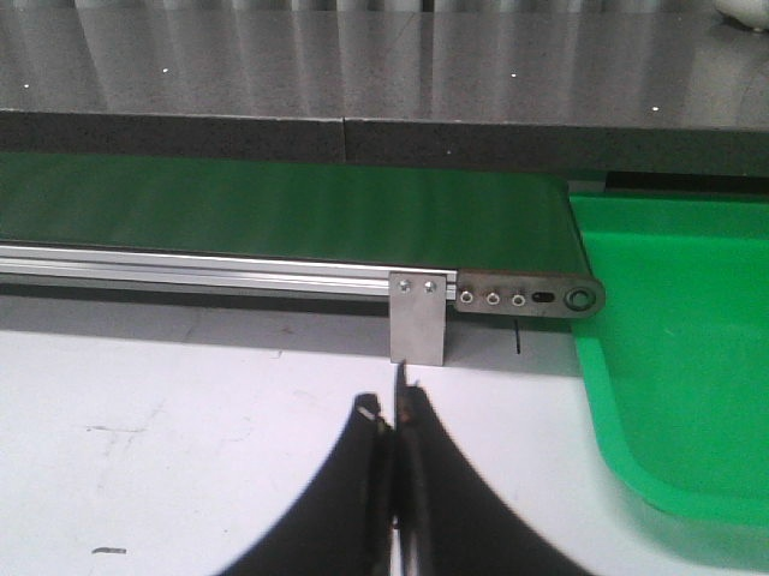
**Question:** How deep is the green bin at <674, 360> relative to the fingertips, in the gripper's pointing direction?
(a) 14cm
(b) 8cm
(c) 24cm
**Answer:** (c)

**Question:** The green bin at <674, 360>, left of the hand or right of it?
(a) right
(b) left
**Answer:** (a)

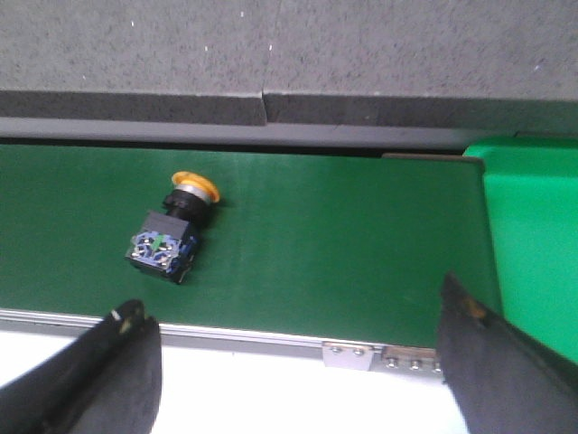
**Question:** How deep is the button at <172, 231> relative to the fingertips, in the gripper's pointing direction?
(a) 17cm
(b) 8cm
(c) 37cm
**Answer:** (a)

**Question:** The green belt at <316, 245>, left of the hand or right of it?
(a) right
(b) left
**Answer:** (a)

